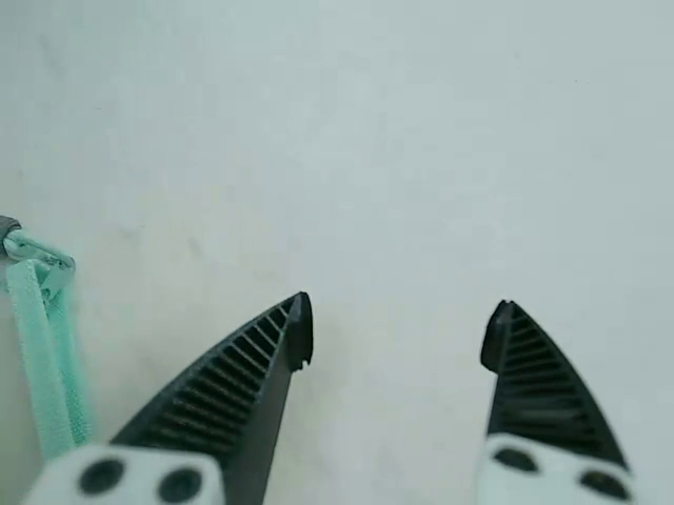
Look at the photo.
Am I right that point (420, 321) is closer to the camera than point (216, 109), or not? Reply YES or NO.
YES

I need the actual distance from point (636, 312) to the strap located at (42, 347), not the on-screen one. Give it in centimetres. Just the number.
27.7

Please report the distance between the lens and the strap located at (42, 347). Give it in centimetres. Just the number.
21.7

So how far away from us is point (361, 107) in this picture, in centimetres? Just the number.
29.3

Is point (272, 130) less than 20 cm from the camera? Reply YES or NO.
NO

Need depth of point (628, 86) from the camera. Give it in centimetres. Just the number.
29.8

